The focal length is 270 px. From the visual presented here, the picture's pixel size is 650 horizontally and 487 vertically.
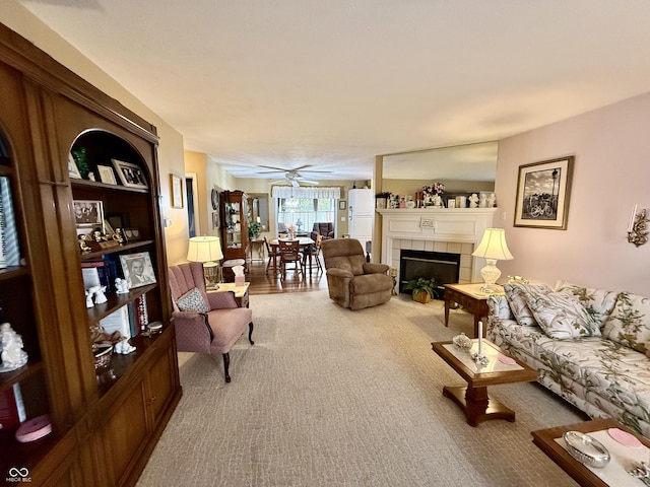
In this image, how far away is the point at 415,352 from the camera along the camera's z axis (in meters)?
2.77

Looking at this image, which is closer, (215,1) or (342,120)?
(215,1)

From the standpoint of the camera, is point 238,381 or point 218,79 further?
point 238,381

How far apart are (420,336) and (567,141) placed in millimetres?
2539

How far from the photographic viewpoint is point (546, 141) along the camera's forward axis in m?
2.96

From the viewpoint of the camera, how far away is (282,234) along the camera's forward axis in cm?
733

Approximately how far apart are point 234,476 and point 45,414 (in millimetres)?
952

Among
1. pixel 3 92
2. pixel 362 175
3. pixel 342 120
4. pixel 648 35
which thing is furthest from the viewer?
pixel 362 175

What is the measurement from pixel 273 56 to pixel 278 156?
316cm

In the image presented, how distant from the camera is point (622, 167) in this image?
7.68ft

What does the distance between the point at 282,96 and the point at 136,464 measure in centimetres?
261

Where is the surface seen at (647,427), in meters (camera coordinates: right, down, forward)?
(1.78, 1.02, 1.50)

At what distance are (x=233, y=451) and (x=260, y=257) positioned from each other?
603cm

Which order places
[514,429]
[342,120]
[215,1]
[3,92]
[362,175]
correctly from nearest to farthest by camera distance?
[3,92], [215,1], [514,429], [342,120], [362,175]

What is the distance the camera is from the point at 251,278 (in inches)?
223

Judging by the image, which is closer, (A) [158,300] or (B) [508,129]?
(A) [158,300]

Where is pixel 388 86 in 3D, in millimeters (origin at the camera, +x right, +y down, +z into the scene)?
(478, -1181, 2039)

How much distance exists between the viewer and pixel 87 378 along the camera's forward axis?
44.7 inches

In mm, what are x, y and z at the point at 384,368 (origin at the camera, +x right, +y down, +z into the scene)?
(547, 1155, 2494)

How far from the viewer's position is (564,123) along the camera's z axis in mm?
2777

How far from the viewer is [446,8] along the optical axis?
1.24 m

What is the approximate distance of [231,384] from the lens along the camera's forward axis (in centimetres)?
228

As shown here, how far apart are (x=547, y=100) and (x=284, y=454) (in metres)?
3.33
